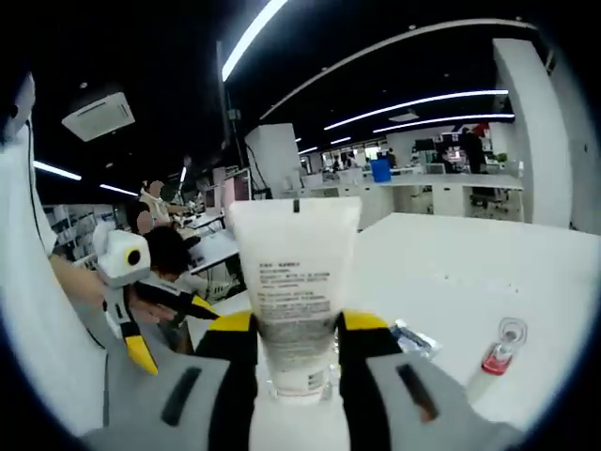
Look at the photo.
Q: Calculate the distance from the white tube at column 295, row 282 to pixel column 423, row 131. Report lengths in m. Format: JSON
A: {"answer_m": 6.5}
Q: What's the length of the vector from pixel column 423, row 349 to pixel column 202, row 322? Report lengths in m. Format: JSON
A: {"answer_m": 0.5}
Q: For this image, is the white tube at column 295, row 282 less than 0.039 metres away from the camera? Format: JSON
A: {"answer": false}
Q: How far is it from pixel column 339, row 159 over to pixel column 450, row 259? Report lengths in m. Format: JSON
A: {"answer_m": 5.5}
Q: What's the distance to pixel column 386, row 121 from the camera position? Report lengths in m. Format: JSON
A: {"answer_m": 5.1}
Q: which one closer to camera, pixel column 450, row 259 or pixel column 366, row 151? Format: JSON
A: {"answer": "pixel column 450, row 259"}
